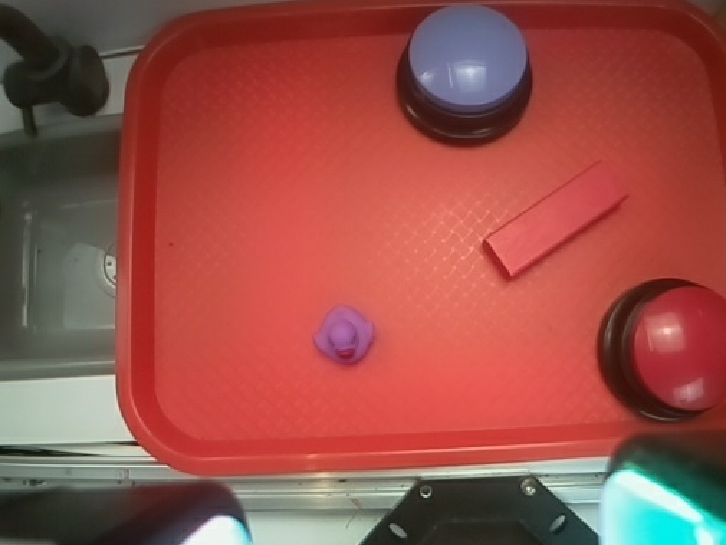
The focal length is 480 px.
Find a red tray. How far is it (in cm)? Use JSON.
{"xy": [285, 420], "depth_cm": 29.4}
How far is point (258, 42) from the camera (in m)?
0.316
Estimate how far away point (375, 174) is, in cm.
31.0
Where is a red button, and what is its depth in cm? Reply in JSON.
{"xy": [686, 348], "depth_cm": 26.3}
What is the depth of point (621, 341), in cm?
27.9
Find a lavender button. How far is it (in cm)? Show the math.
Location: (465, 65)
Edge pixels: (397, 74), (531, 74)
Size in pixels = 531 − 397 = 134 px
Physical size ≈ 8.6 cm
Depth = focal length × physical size / size in pixels = 480 × 8.6 / 134 = 30.8 cm
